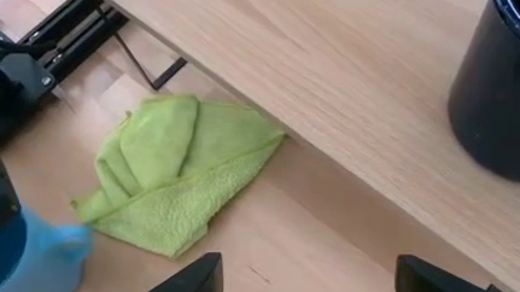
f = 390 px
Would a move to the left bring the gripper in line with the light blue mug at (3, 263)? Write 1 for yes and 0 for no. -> 1
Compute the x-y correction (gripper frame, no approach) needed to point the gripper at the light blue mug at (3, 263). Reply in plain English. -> The sideways and vertical offset from the gripper's axis to the light blue mug at (3, 263) is 8.7 in to the left and 3.5 in down.
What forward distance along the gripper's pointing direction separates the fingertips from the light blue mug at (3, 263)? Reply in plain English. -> The light blue mug at (3, 263) is 6.4 in ahead.
